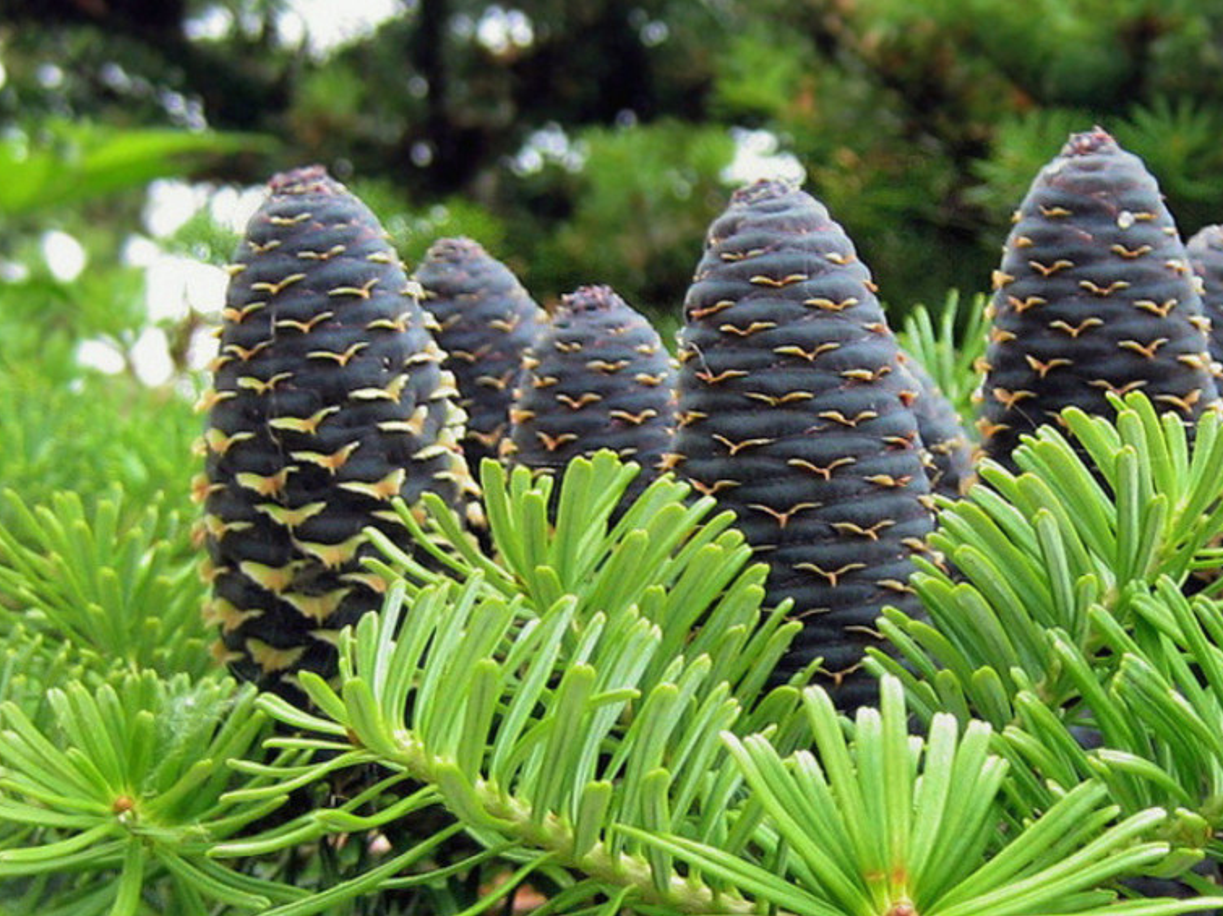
How far into the scene is the small cone @ 479,334, counting from the camera in cm? A rough figure will do. Reply in plain English.
Roughly 33 centimetres.
